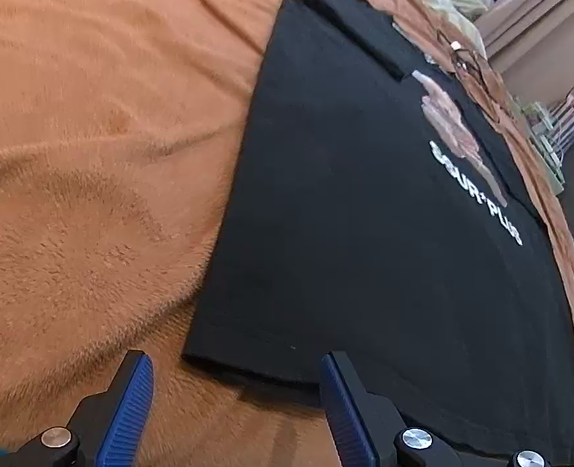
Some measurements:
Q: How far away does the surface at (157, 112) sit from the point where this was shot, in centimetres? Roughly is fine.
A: Roughly 18 centimetres.
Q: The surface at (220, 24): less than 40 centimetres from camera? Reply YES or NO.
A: YES
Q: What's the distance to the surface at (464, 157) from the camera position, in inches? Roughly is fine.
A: Estimated at 18 inches.
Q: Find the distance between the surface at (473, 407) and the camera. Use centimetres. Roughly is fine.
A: Estimated at 22 centimetres.
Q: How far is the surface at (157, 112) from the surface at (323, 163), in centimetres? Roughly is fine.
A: Just about 10 centimetres.
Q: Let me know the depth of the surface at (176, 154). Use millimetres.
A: About 174 millimetres.
